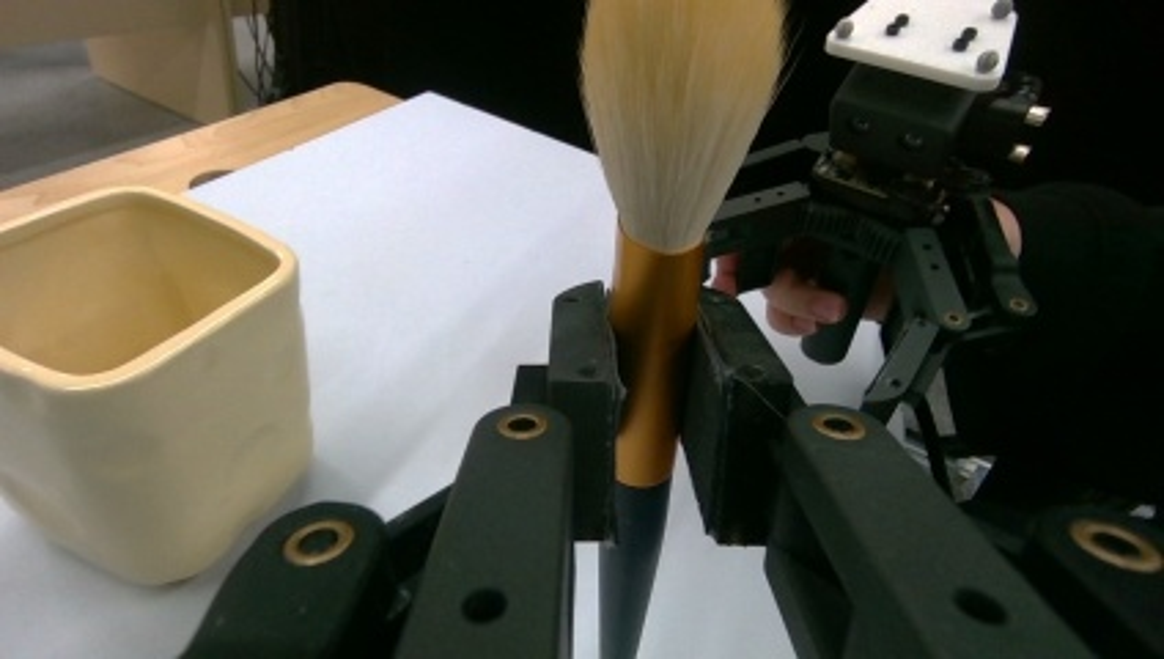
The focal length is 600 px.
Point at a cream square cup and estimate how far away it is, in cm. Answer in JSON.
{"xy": [155, 410], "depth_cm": 16.2}
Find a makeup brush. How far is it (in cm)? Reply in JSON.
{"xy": [682, 56], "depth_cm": 7.2}
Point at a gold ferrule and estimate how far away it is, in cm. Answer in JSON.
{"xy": [657, 278], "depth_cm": 9.0}
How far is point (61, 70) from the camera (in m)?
1.863
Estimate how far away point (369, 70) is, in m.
1.345
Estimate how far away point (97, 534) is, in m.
0.187
